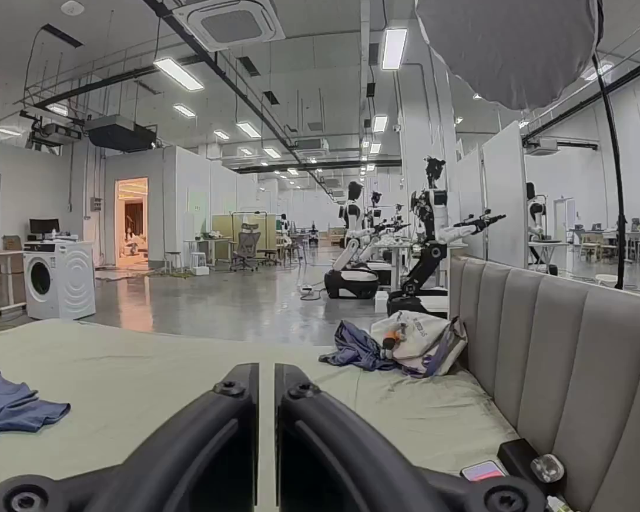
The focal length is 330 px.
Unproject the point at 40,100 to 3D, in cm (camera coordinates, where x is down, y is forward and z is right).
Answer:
(-339.5, 501.8, -605.3)

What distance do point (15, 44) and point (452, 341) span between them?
846.8cm

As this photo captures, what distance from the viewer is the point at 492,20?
90.9 cm

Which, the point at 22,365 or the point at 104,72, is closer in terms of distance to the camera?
the point at 22,365

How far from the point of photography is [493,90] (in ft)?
3.650

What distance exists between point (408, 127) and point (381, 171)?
173.7 centimetres

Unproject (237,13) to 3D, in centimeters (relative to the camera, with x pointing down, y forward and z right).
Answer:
(-261.8, 289.5, -79.9)

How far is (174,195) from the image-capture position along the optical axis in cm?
684.7

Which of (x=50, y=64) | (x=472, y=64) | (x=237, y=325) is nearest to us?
(x=472, y=64)

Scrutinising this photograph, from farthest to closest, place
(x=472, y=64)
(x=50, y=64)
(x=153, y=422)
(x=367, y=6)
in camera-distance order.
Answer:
(x=50, y=64) → (x=367, y=6) → (x=472, y=64) → (x=153, y=422)

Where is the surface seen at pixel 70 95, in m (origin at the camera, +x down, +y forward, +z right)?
(-3.103, 4.711, -4.749)

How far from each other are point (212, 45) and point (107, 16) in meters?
3.287

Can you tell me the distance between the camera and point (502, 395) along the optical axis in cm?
73.2

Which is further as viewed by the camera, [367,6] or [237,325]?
[367,6]

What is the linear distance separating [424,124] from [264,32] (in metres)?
3.900

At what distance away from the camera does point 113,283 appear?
5290 mm

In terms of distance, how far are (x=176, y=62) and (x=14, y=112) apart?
4.801 m

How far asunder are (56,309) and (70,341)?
7.121ft

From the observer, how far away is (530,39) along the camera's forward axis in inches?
32.67

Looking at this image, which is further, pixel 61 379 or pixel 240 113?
pixel 240 113

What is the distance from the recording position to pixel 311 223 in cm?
792.0

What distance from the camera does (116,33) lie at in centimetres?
483.0

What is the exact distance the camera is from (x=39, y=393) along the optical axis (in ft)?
2.184
